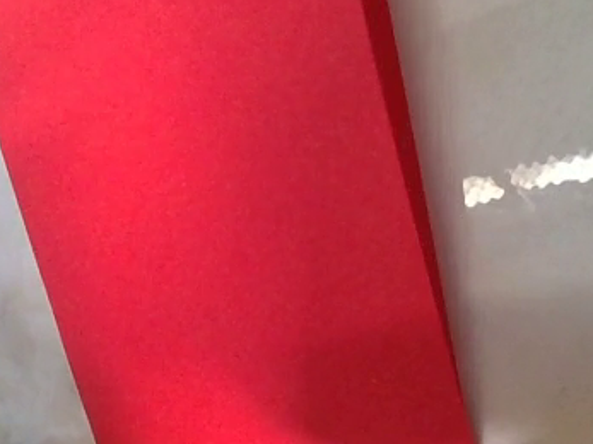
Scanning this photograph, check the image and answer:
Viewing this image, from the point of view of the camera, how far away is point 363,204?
90mm

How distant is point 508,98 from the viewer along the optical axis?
0.249 ft

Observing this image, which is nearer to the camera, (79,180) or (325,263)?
(325,263)

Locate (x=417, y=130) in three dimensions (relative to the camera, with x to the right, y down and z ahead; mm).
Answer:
(15, -11, 84)

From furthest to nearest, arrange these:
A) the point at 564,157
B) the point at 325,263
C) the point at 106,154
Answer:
the point at 106,154 > the point at 325,263 > the point at 564,157

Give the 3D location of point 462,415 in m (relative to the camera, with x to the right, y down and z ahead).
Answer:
(0.022, 0.026, 0.087)

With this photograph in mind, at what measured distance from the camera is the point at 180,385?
124 mm

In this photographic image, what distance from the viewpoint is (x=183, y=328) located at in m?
0.119

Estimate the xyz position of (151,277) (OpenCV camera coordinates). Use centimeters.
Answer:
(-2.6, 1.0, 12.2)

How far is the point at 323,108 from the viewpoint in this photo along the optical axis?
0.090 metres

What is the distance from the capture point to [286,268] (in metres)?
0.101

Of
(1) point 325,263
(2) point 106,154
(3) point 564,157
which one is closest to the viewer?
(3) point 564,157

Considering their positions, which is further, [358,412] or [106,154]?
[106,154]

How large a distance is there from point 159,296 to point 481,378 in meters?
0.061

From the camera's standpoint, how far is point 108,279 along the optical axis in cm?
13.0

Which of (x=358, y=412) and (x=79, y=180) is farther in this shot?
(x=79, y=180)

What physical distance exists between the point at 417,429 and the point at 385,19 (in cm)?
5.5

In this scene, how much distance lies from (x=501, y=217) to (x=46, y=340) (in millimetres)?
112

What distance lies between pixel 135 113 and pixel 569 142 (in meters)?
0.071

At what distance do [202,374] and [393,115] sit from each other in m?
0.060

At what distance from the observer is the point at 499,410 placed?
3.31 inches

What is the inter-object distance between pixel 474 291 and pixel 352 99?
0.094 feet

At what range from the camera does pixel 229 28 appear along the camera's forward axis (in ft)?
0.321
